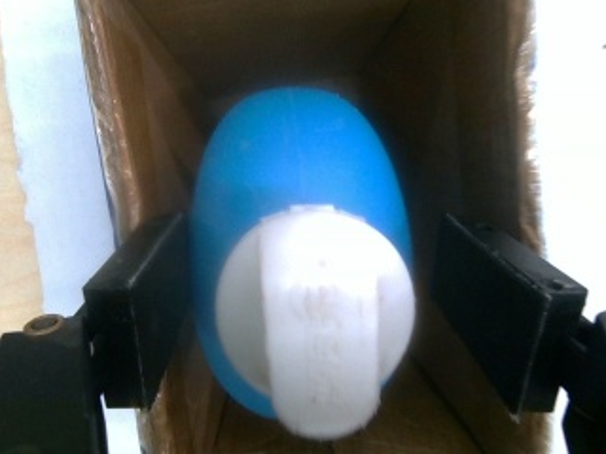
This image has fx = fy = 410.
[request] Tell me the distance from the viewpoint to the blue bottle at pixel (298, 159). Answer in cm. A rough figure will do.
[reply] Close to 9cm.
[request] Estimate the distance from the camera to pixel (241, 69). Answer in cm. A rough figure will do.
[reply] I'd estimate 19cm.
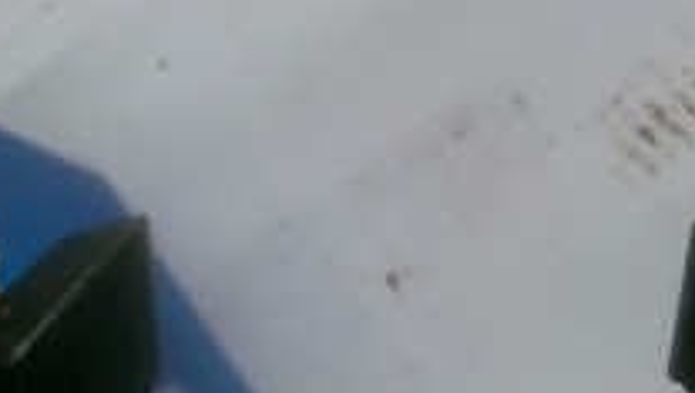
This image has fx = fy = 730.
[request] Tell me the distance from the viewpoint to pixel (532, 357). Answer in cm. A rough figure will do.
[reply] Close to 33cm.
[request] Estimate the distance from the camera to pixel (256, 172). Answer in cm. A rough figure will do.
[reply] I'd estimate 35cm.
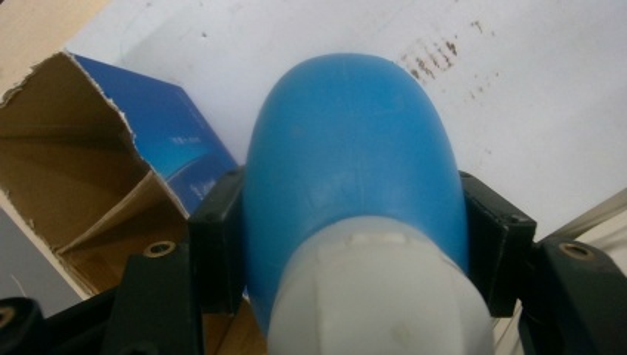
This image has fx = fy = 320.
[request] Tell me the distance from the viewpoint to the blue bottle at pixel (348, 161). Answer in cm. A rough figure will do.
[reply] Close to 8cm.
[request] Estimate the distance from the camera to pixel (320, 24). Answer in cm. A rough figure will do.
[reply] I'd estimate 34cm.
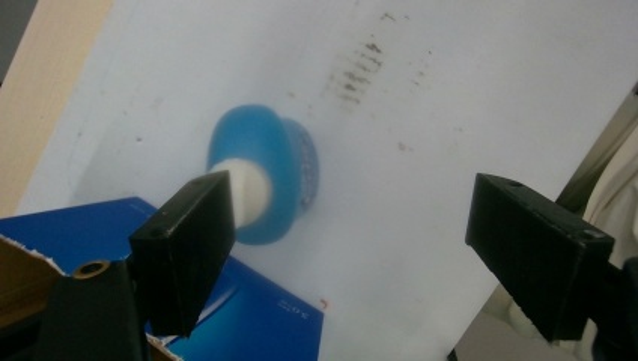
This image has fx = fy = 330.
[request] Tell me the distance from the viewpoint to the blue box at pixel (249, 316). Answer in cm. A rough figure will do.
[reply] Close to 28cm.
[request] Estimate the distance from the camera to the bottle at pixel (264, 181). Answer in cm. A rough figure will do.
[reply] I'd estimate 16cm.
